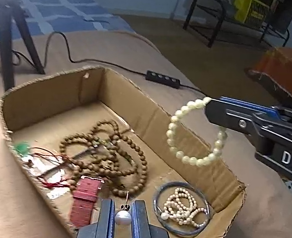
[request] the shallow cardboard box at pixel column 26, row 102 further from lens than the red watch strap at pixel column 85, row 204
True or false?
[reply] true
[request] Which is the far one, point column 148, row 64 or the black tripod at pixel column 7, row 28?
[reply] Point column 148, row 64 is further.
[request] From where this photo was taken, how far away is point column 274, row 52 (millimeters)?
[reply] 1408mm.
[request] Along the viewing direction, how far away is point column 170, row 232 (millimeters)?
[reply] That's 236mm.
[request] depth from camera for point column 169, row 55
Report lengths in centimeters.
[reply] Roughly 143.7cm.
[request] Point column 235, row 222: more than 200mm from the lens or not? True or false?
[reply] true
